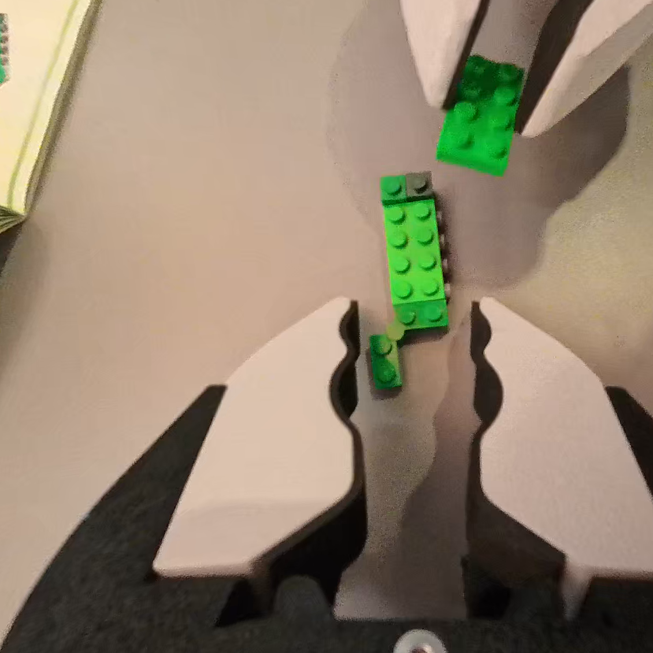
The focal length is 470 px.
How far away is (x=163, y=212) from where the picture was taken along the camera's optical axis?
17.8 cm

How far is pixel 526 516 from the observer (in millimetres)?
63

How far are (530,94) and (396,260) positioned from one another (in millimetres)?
57

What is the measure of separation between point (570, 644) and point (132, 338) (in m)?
0.157

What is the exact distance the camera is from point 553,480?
68 mm

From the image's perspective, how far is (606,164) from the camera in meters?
0.138

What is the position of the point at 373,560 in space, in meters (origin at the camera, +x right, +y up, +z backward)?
(0.015, -0.069, -0.136)

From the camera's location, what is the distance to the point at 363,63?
168 millimetres

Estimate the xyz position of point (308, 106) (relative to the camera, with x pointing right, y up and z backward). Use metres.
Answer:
(-0.004, 0.078, -0.171)

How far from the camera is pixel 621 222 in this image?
0.133 metres

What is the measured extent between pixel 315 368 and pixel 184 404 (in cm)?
7.6

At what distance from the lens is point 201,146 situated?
7.05 inches

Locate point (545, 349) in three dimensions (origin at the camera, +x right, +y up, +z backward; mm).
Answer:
(50, -5, -97)

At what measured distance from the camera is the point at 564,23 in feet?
0.280

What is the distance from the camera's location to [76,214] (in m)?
0.187
